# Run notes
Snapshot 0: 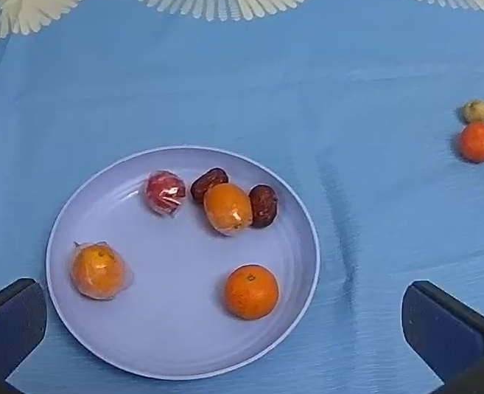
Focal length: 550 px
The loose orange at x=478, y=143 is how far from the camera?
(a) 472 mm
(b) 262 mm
(a)
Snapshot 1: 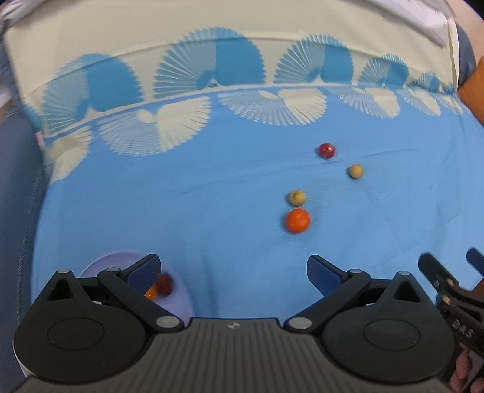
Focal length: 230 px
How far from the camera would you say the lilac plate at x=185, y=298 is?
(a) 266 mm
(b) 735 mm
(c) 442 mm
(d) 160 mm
(a)
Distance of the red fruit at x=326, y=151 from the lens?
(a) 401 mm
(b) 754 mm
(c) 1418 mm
(a)
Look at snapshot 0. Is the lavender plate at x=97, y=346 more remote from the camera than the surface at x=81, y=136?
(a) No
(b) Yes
(a)
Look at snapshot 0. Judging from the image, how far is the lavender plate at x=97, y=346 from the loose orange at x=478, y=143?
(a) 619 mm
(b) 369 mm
(b)
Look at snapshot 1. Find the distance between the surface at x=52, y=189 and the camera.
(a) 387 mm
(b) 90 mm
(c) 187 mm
(a)
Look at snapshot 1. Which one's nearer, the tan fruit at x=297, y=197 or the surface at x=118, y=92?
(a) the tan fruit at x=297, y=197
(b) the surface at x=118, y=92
(a)
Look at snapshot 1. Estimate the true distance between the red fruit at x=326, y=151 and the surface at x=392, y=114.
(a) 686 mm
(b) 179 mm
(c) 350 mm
(c)
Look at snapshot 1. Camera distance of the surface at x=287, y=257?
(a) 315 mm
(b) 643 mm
(a)
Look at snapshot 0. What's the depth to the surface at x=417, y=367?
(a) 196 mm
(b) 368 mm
(b)
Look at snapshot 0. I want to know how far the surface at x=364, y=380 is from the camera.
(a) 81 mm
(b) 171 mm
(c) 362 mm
(c)
